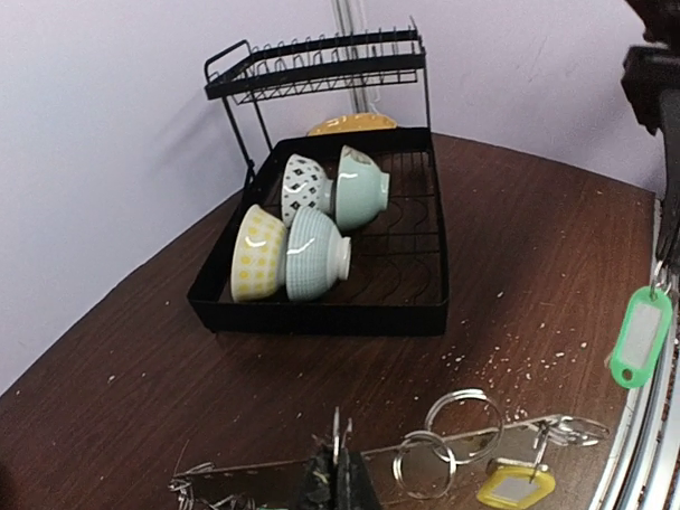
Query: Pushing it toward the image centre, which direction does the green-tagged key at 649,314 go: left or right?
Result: left
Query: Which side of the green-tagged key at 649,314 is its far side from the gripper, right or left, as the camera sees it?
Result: right
